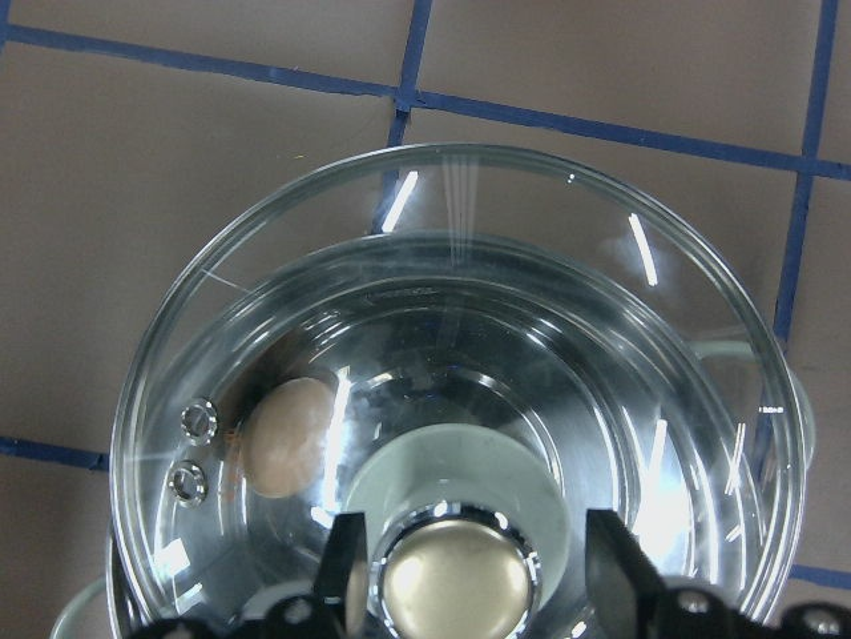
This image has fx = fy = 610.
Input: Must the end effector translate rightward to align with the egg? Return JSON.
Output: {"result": false}
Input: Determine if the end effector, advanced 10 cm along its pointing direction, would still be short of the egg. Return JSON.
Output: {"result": false}
